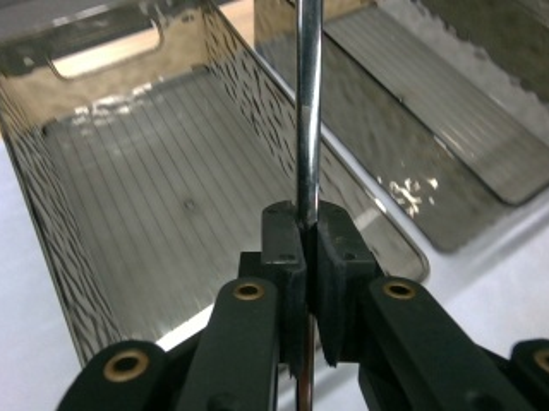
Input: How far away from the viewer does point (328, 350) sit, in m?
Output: 0.082
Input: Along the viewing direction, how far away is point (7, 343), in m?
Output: 0.218
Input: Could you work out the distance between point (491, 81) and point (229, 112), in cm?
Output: 23.1
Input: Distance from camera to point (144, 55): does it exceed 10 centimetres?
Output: yes
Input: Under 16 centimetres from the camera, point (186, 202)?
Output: no
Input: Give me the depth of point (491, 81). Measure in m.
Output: 0.326
